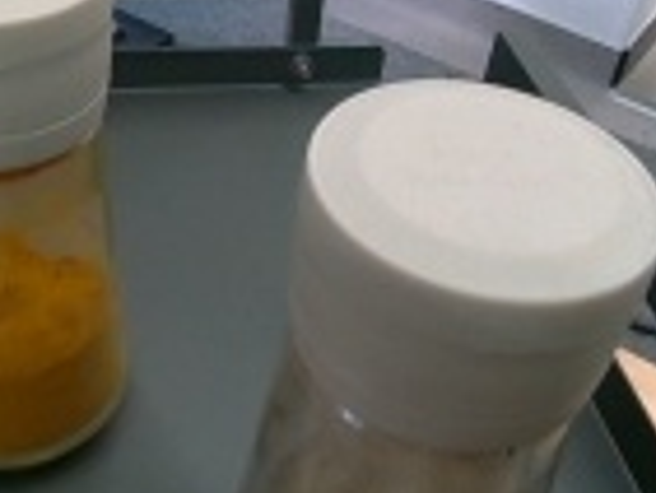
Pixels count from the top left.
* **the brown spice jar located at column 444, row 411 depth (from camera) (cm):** 15
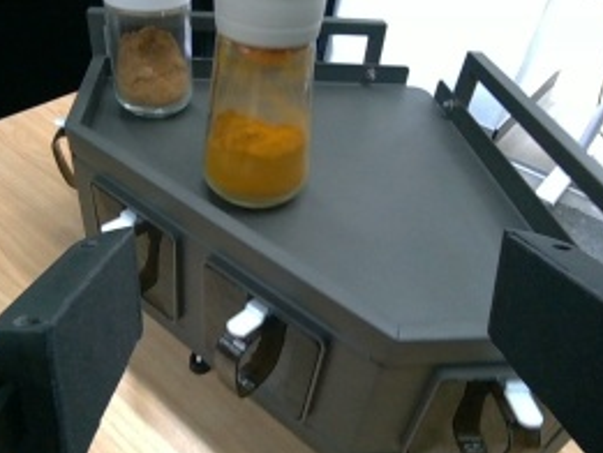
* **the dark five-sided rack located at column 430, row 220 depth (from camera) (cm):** 30
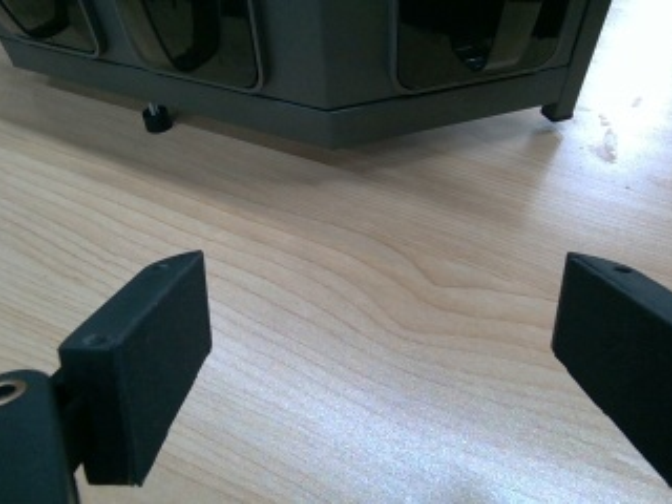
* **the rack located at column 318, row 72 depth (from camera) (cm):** 18
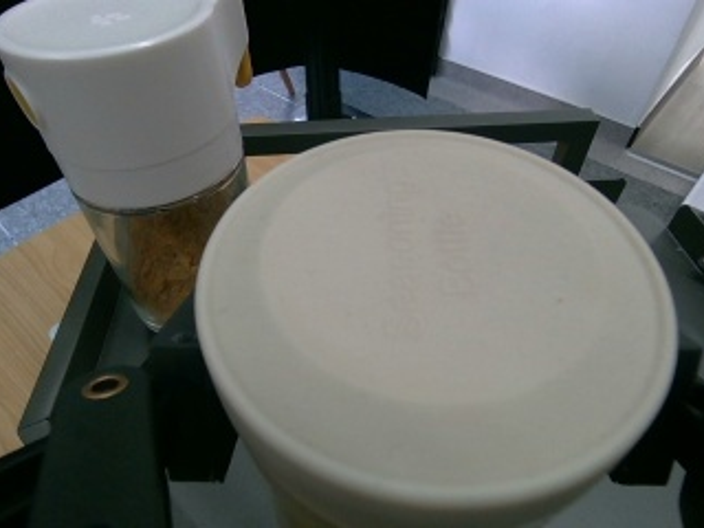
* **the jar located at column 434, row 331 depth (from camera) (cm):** 7
